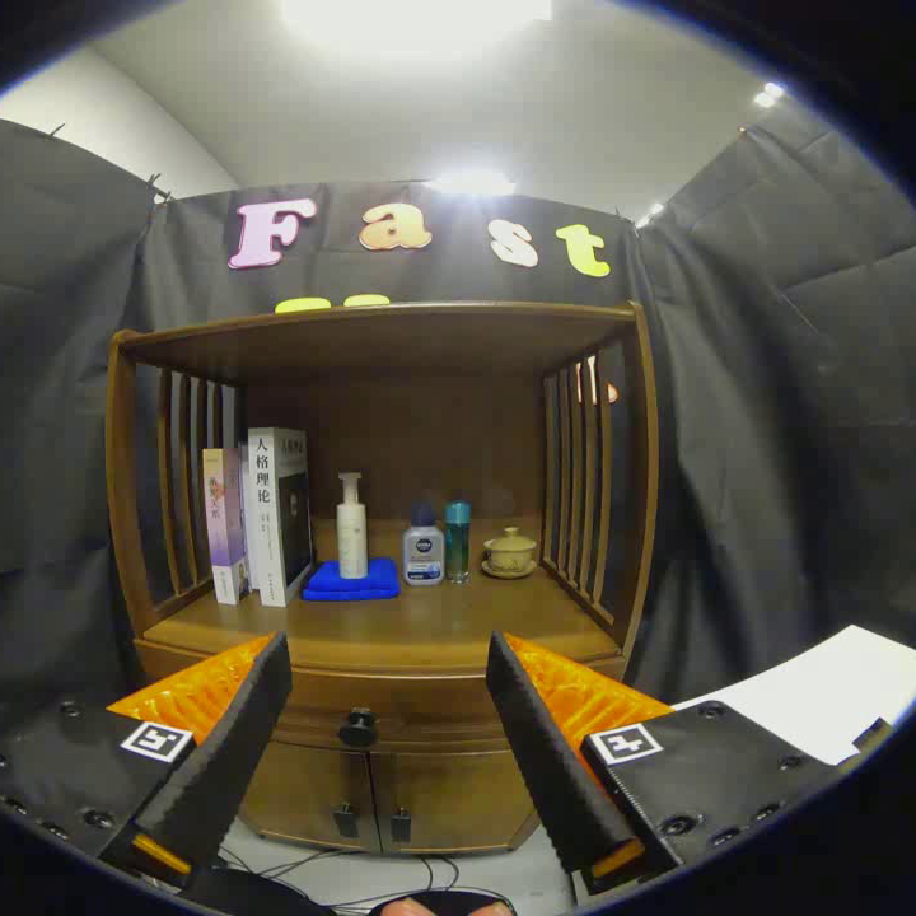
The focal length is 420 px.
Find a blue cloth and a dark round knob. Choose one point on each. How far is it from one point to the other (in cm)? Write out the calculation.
Blue cloth: pixel (382, 587), depth ≈ 55.8 cm
Dark round knob: pixel (359, 735), depth ≈ 32.0 cm
Difference in the image plane ≈ 10.6 cm
Depth difference = 55.8 - 32.0 = 23.8 cm
Straight-line distance = sqrt(difference in the image plane^2 + depth difference^2) = sqrt(10.6^2 + 23.8^2) = 26.1 cm
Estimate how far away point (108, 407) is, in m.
0.373
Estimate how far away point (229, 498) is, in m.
0.518
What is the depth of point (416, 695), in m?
0.349
